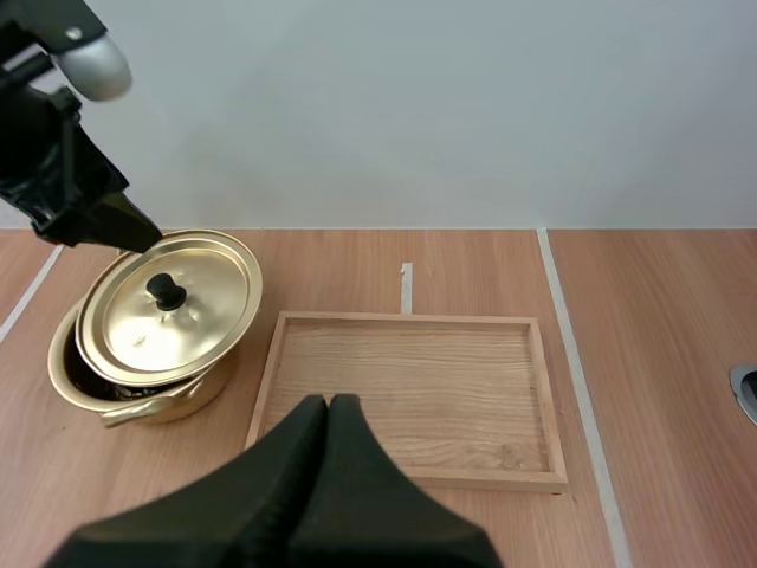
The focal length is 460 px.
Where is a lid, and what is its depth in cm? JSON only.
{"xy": [163, 312], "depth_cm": 41.5}
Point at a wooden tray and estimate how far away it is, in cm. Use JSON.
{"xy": [453, 389], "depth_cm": 42.5}
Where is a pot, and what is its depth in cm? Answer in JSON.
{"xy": [120, 405], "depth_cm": 35.2}
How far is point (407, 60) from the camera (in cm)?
41.9
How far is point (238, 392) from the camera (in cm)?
44.4
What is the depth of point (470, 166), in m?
0.504
